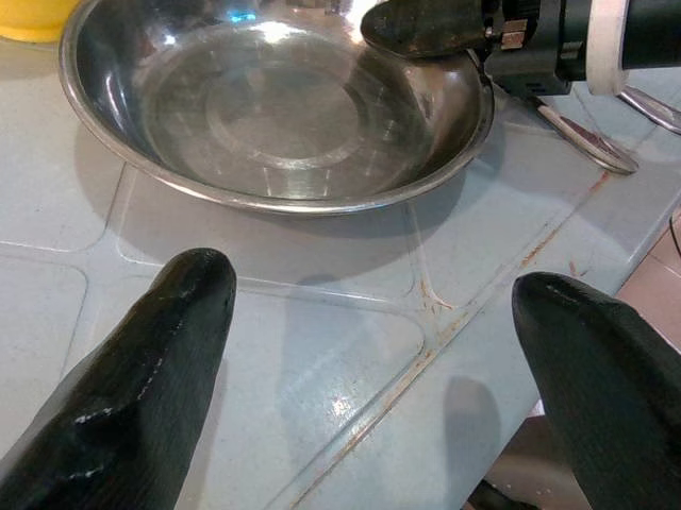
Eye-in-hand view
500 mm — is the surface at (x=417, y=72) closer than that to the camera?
Yes

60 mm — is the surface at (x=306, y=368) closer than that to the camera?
No

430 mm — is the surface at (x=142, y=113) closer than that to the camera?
Yes

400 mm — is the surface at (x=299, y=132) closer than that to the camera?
Yes

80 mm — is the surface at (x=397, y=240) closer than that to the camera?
No

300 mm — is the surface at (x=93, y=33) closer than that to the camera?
Yes

